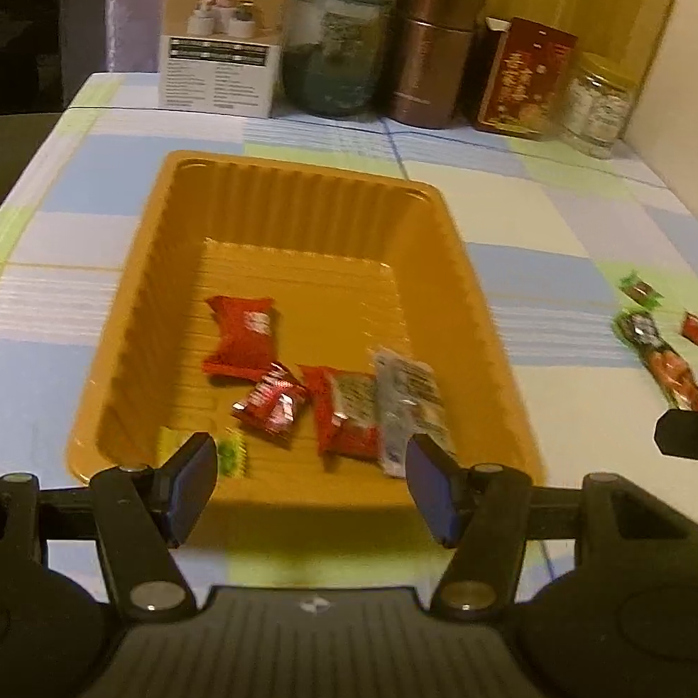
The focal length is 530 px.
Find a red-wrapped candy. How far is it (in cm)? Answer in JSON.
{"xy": [246, 351], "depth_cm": 31.2}
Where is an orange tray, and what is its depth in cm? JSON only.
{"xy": [361, 261], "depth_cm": 42.4}
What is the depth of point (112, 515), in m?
0.080
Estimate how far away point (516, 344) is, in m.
0.381
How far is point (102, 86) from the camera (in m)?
0.606
